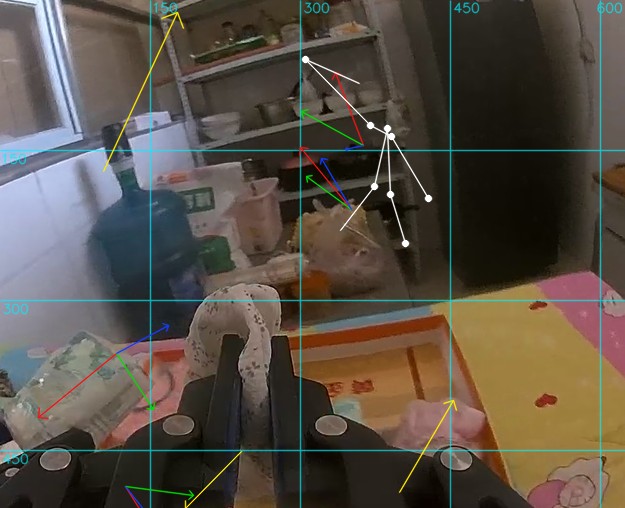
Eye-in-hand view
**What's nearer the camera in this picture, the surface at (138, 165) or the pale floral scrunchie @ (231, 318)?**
The pale floral scrunchie @ (231, 318).

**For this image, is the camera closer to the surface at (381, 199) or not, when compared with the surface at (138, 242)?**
No.

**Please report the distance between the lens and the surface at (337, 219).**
1158 mm.

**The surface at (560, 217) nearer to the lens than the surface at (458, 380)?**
No.

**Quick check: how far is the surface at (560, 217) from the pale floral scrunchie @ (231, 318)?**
2092 mm.

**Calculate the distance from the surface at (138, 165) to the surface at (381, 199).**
1249 mm.

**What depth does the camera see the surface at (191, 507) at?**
67 mm.

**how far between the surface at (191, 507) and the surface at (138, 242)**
994 mm.

